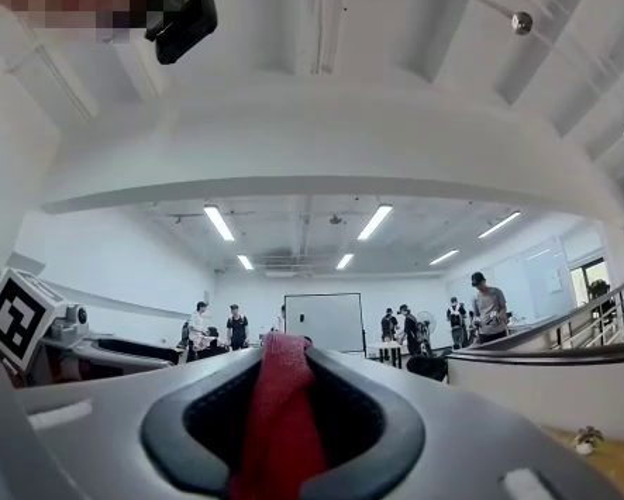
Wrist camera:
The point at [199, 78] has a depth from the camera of 1.66 metres.
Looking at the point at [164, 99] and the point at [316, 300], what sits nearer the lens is the point at [164, 99].
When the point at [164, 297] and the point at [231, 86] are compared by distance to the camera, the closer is the point at [231, 86].
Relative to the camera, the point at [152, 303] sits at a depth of 3.35 metres.
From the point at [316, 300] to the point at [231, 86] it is 3.00 metres.
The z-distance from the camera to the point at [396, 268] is 5.75 metres.
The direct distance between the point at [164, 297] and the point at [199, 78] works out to 3.91 metres.
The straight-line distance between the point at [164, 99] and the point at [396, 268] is 6.00 metres.
